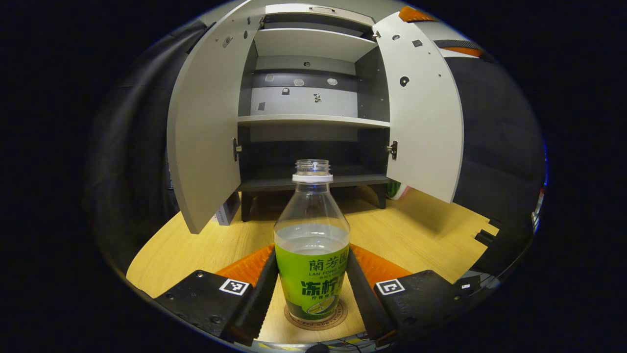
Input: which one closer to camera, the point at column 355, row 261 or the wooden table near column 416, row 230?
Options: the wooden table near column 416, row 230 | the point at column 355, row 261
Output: the point at column 355, row 261
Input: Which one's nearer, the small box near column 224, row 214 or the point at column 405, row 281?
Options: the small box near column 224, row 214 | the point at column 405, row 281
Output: the point at column 405, row 281
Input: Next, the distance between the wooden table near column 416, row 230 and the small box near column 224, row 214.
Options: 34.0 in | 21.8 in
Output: 21.8 in
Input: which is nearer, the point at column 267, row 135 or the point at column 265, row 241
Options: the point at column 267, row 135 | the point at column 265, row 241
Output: the point at column 265, row 241
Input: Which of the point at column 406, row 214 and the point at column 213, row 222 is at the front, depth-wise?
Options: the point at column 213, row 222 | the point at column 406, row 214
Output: the point at column 213, row 222
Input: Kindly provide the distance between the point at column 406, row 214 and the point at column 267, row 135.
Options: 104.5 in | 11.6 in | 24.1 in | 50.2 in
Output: 24.1 in
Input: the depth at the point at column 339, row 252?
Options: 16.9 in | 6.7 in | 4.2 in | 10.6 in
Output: 4.2 in
